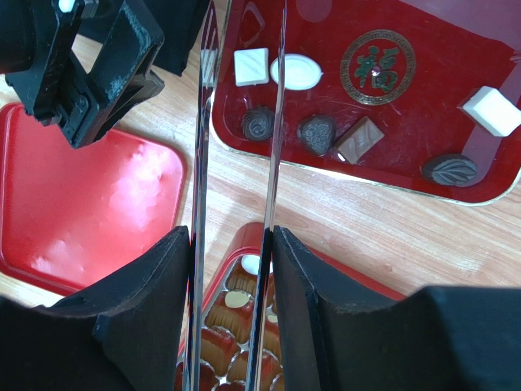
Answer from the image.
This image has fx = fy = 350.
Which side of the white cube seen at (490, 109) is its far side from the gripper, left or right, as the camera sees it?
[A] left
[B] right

B

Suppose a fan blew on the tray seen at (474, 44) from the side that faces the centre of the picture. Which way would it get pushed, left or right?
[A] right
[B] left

A

